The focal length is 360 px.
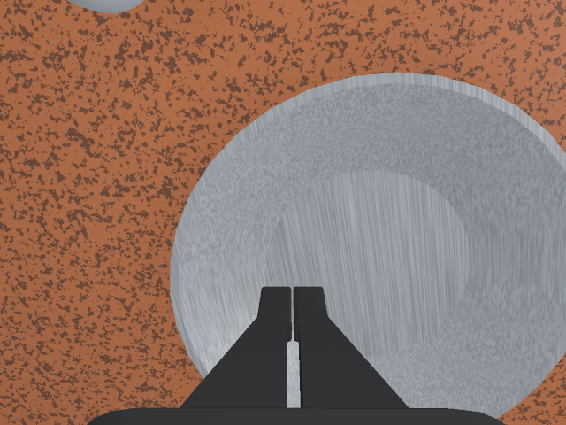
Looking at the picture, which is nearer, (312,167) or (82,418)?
(312,167)

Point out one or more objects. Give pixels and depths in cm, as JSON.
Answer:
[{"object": "plate", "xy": [388, 236], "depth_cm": 14.2}]

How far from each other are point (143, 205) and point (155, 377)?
0.084 m

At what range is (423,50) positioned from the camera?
12.6cm

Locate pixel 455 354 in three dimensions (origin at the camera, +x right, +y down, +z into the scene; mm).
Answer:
(73, 60, 150)

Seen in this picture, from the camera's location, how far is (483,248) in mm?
140

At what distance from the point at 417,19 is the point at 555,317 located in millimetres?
119

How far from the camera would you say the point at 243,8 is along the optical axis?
12.3 centimetres

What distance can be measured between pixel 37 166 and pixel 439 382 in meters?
0.186

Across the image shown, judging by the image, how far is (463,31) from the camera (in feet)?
0.406

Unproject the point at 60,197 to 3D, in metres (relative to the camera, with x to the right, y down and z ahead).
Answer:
(-0.090, -0.006, 0.143)

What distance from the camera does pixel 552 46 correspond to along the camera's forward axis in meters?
0.125

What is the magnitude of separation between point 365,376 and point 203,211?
7.4 centimetres

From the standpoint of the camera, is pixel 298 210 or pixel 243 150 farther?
pixel 298 210

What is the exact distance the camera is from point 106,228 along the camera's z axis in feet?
0.482

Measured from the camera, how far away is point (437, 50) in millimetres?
126

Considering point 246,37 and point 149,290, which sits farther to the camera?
point 149,290

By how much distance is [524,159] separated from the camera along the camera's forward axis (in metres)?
0.116
